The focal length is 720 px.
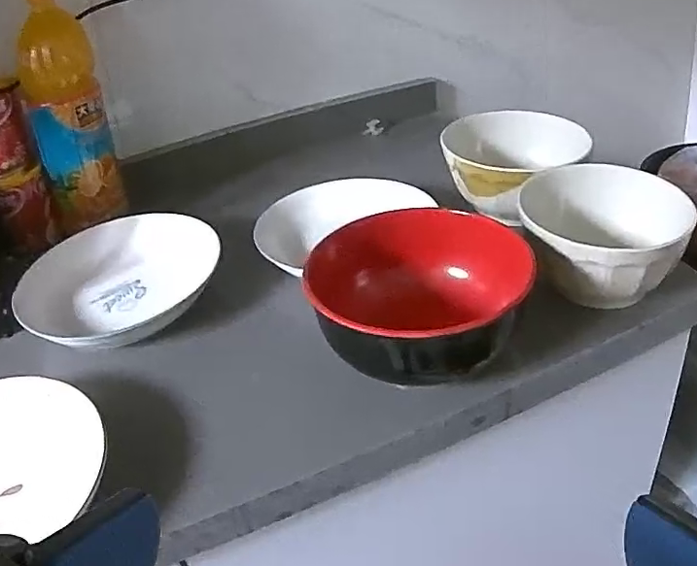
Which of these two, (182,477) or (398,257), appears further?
(398,257)

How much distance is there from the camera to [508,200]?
2.131 ft

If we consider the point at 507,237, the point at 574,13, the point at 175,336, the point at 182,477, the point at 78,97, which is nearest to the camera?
the point at 182,477

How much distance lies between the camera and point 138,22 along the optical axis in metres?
0.75

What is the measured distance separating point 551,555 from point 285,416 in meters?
0.37

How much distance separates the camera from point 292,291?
636mm

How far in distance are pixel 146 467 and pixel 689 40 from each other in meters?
1.12

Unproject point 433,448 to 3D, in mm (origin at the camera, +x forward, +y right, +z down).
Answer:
(496, 59, 117)

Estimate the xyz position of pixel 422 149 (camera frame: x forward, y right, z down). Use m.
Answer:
(0.856, 0.088, -0.161)

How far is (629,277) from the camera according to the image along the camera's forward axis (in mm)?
518

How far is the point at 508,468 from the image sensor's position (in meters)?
0.56

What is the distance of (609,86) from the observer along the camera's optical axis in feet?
3.55

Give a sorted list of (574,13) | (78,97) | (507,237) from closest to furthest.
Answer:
(507,237) → (78,97) → (574,13)

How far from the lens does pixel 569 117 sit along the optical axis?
1.08 meters

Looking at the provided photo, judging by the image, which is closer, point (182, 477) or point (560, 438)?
point (182, 477)

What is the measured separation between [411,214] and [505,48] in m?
0.52

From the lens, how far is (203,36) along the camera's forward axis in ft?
2.58

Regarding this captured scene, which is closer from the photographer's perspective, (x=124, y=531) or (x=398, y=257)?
(x=124, y=531)

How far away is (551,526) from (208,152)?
0.57 meters

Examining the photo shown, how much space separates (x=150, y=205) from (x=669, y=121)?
908mm

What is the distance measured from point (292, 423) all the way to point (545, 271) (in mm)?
236

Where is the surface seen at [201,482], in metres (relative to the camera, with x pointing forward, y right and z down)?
(0.462, -0.099, 0.133)

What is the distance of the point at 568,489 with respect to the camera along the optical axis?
632 millimetres
